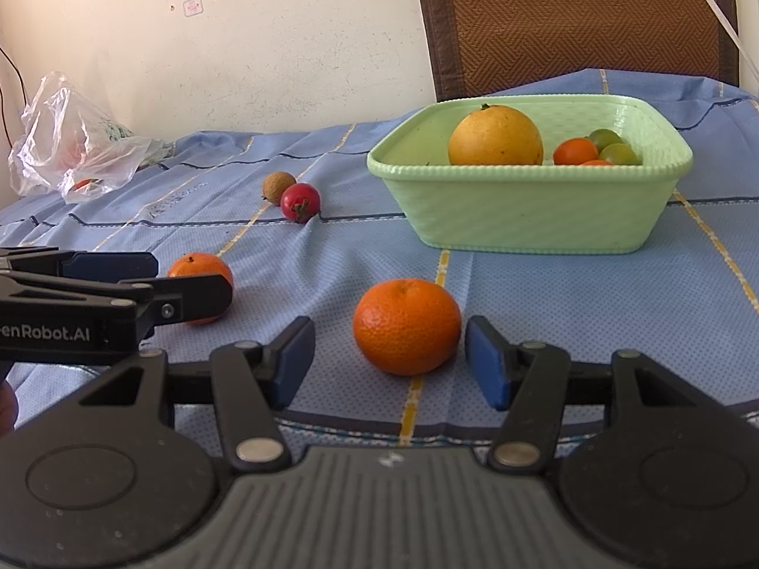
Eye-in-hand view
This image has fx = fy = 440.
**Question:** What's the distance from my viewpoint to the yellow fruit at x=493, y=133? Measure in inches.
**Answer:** I'd say 10.1 in.

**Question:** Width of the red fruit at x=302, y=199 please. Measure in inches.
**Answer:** Somewhere near 1.1 in.

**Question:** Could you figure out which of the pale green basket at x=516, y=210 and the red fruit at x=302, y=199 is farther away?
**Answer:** The red fruit, by depth.

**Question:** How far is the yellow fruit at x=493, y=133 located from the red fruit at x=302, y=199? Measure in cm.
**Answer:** Approximately 13.3 cm.

